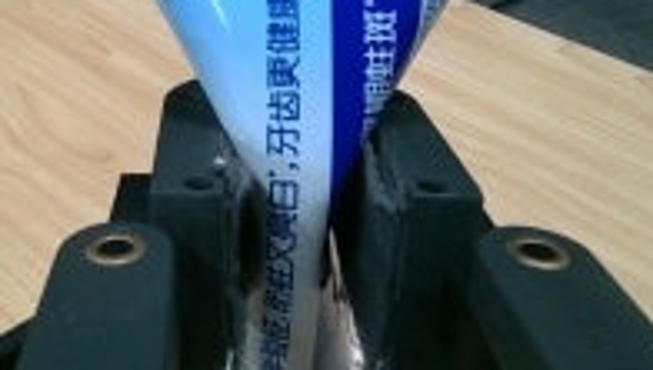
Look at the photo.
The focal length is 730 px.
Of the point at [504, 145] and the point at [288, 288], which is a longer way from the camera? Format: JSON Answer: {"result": "point at [504, 145]"}
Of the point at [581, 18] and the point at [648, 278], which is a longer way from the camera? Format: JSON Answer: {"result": "point at [581, 18]"}
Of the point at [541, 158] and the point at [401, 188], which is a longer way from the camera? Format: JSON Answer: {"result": "point at [541, 158]"}
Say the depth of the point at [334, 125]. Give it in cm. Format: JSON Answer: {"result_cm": 8.5}
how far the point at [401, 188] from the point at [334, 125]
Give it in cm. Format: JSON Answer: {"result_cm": 1.2}
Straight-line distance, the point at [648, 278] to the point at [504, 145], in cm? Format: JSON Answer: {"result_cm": 9.3}
